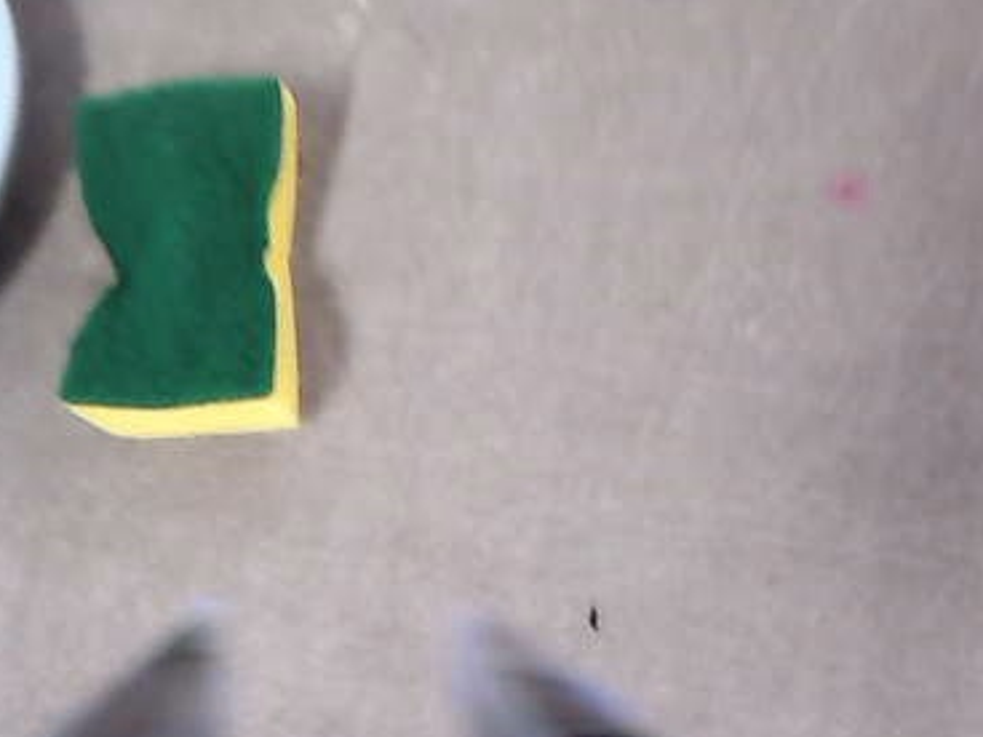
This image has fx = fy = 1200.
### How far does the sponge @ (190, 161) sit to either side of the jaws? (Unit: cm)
4.3 left

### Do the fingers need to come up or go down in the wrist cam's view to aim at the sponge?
up

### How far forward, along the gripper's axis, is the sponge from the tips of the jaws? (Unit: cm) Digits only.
23.2

